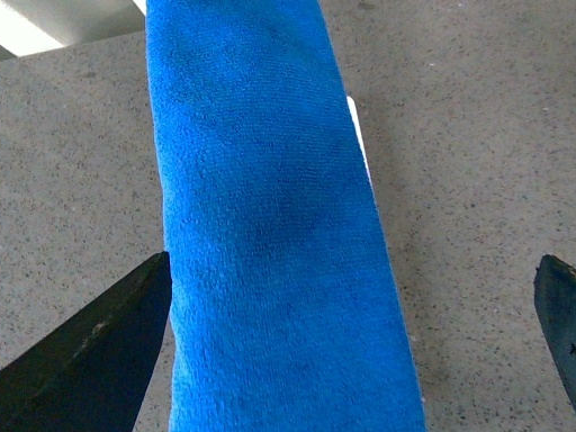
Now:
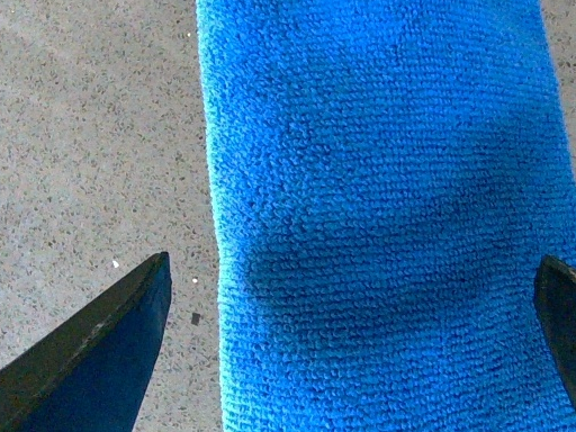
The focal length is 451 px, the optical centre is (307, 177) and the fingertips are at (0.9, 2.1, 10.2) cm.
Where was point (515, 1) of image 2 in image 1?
[318, 56]
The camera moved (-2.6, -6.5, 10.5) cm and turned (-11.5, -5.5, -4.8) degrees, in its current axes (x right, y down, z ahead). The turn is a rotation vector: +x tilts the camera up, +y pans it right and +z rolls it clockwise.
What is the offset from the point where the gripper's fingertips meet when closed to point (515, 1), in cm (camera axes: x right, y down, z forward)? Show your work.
Same point in image 1: (318, 56)
Lens distortion: small
Without the rotation = (318, 56) rotated by (11.5, 5.5, 4.8) degrees = (379, -46)
Parallax in x = 379 - 515 = -136 px
Pixels from centre = 379 - 307 = 72 px
Depth = (focal length × move right - pixels from centre × move ahead) / parallax = (451 × (-2.6) - 72 × 10.5) / (-136) = (-1172.6 - 756) / (-136) = -1928.6 / (-136) = 14.2 cm
Right of the camera ≈ 6.7 cm
Down from the camera ≈ -5.6 cm
Offset = (right, down, depth) - fingertips = (6.7, -5.6, 14.2) - (0.9, 2.1, 10.2) = (5.8, -7.7, 4.0) cm
Is that point where the fingertips would close? no
